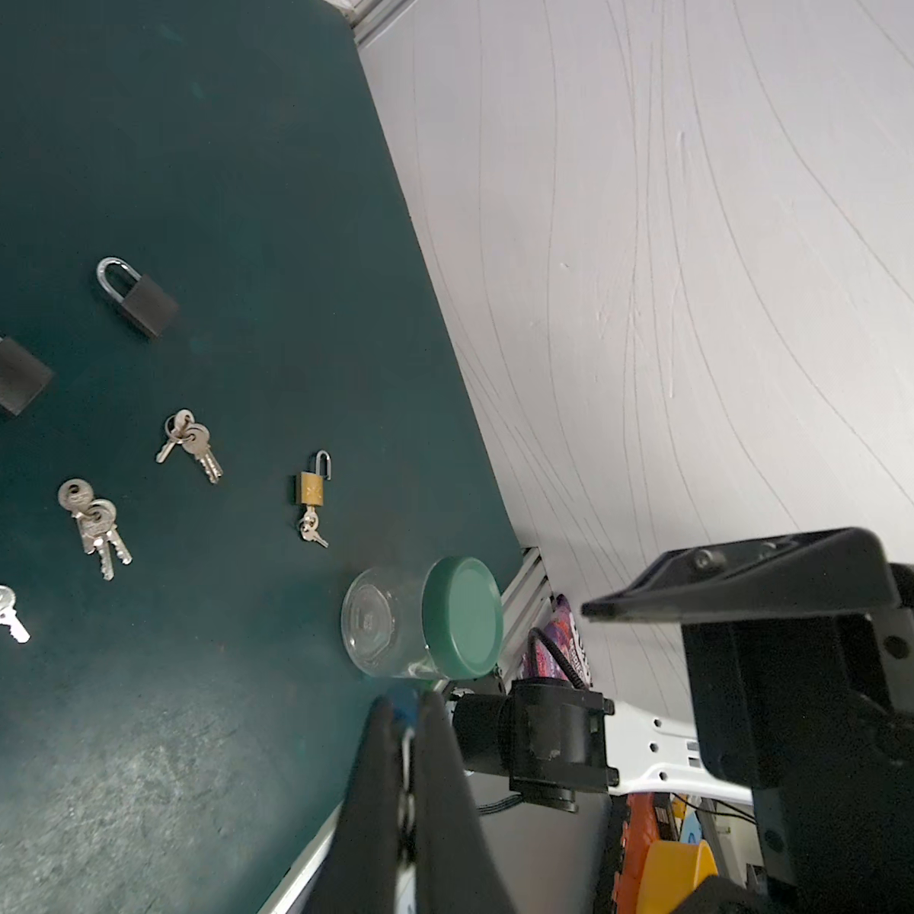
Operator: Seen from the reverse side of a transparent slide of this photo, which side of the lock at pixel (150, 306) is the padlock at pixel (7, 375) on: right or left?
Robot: Right.
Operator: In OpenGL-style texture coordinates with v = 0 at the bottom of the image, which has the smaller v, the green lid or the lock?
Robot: The green lid.
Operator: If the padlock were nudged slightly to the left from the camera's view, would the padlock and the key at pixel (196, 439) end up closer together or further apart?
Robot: Further apart.
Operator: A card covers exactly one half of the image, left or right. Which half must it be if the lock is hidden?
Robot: Left.
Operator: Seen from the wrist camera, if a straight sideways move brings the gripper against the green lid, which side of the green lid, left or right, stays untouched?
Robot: Right.
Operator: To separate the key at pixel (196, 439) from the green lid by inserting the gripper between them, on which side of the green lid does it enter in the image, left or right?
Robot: Left.
